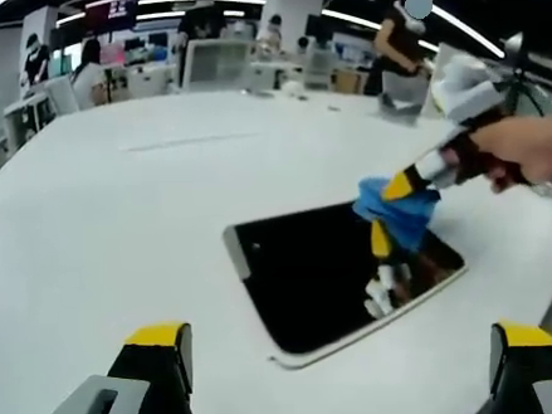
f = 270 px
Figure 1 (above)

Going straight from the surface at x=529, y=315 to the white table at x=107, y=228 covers 49.2 centimetres.
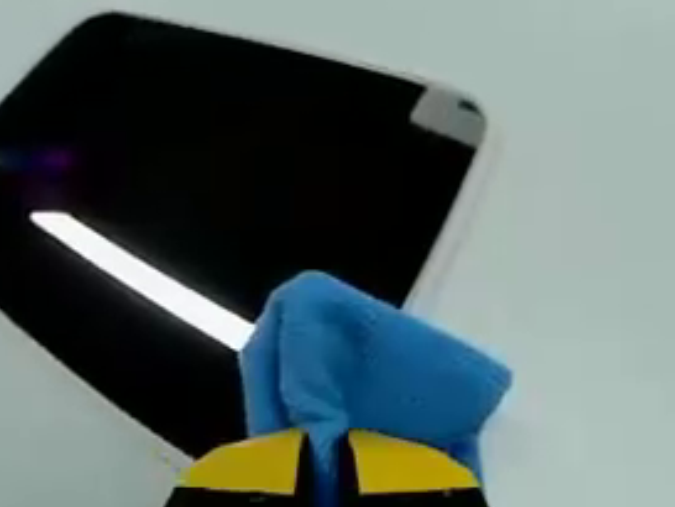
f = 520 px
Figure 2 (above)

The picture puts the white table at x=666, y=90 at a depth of 19.5 centimetres.
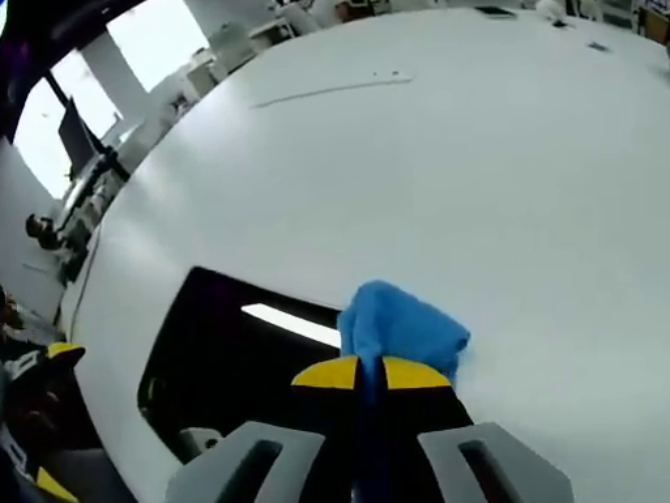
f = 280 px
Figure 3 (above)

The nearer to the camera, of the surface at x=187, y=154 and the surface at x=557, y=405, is the surface at x=557, y=405.
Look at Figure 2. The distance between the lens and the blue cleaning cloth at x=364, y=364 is 12.2 centimetres.
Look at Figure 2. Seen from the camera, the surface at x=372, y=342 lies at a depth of 12.3 centimetres.
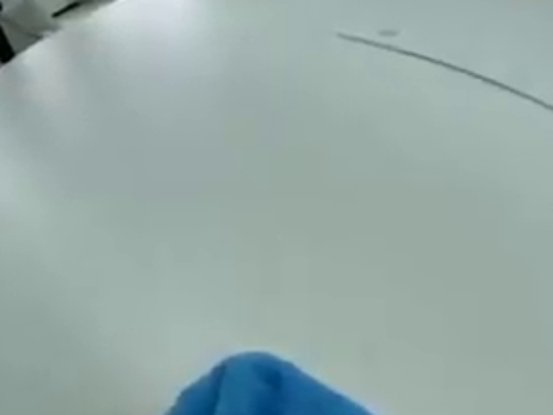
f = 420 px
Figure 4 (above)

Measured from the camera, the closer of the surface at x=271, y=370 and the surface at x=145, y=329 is the surface at x=271, y=370.
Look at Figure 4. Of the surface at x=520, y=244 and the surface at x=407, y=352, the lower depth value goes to the surface at x=407, y=352.
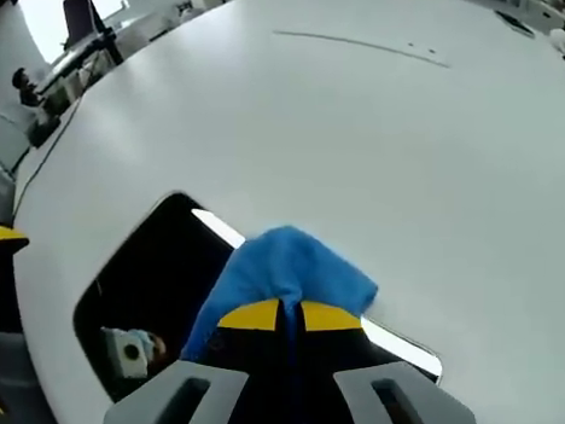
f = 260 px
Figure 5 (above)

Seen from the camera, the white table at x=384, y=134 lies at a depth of 19.2 centimetres.
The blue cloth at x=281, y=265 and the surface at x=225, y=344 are 5.8 centimetres apart.
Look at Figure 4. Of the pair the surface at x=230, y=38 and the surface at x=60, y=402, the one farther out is the surface at x=230, y=38.
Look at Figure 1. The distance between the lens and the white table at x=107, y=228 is 27.7 centimetres.
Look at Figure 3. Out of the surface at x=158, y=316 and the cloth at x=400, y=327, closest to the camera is the cloth at x=400, y=327.
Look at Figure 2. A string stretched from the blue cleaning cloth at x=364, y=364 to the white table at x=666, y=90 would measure 18.8 centimetres.
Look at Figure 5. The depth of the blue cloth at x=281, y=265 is 12.7 centimetres.
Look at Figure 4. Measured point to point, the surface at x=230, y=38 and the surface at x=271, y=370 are 34.4 centimetres apart.
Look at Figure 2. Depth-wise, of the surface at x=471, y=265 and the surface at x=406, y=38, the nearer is the surface at x=471, y=265.
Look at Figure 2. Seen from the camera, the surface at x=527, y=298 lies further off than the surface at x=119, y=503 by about 2.2 centimetres.
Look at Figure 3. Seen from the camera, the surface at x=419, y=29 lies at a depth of 44.1 centimetres.
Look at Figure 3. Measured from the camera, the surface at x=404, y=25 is 49.4 centimetres away.
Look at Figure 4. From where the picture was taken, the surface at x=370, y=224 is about 19.7 centimetres away.
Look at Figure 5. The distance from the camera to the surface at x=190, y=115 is 26.4 centimetres.
